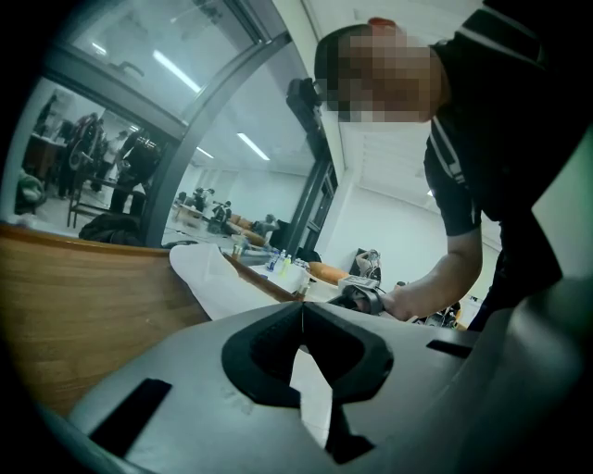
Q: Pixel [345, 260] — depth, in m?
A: 3.369 metres.
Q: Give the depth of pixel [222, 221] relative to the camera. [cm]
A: 125.1 centimetres.
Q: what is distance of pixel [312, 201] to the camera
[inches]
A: 80.4 inches.
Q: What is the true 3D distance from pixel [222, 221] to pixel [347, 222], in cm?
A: 299.1 centimetres.
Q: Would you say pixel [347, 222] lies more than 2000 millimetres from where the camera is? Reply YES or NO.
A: YES.
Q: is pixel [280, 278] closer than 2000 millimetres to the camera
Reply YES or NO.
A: YES.
